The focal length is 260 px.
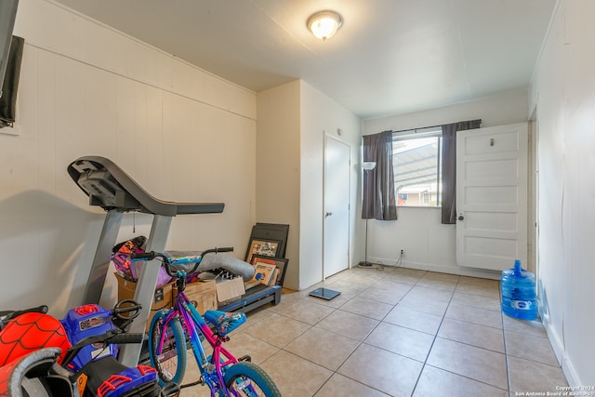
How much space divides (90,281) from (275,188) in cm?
226

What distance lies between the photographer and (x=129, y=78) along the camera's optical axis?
253 cm

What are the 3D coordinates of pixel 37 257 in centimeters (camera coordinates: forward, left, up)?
(202, 200, -45)

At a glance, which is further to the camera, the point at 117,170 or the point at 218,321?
the point at 117,170

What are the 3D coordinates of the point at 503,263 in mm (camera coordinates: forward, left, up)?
(3793, -2973, -940)

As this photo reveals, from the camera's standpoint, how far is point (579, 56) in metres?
1.60

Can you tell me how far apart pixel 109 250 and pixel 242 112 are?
2387 mm

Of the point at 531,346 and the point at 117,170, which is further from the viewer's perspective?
the point at 531,346

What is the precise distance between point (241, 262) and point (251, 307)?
49cm

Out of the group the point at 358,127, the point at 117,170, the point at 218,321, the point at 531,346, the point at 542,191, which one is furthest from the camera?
the point at 358,127

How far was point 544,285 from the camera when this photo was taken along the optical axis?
8.72ft

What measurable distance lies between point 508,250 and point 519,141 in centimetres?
155

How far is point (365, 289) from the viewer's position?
359 cm

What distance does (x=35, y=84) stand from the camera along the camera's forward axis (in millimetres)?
2012

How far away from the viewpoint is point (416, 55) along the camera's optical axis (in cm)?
290

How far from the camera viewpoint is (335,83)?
3586 millimetres

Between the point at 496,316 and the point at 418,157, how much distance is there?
2.74 metres

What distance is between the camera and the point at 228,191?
3510 millimetres

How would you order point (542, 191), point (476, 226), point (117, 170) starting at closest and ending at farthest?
point (117, 170), point (542, 191), point (476, 226)

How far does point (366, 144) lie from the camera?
500cm

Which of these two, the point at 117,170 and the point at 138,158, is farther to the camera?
the point at 138,158

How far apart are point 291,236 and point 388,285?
5.14 feet

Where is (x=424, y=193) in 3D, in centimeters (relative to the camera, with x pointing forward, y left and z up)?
(463, -224, 8)
